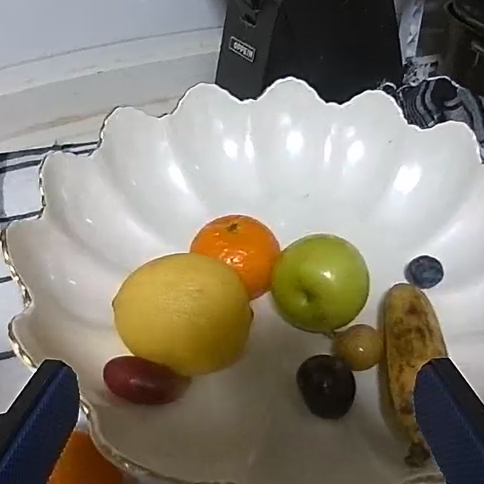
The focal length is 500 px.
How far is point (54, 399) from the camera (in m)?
0.10
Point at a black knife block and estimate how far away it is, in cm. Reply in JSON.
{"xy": [325, 26], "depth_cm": 37.0}
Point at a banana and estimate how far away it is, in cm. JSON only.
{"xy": [414, 337], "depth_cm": 21.7}
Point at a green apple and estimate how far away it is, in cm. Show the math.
Pixel: (320, 283)
Edge pixels: (271, 283), (369, 283)
Apparent size = 369 - 271 = 98 px
Real size ≈ 4.8 cm
Distance = focal length * real size / apparent size = 500 * 4.8 / 98 = 24.5 cm
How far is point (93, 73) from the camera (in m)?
0.42
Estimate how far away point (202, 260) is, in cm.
21.6
